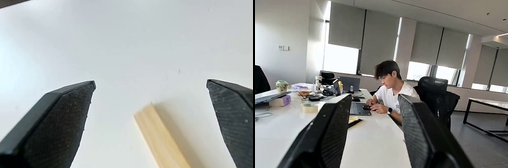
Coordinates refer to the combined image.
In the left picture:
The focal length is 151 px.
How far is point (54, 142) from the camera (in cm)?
6.1
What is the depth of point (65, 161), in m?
0.068
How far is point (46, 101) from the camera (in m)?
0.065
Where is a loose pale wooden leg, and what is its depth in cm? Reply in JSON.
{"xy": [163, 145], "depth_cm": 19.0}
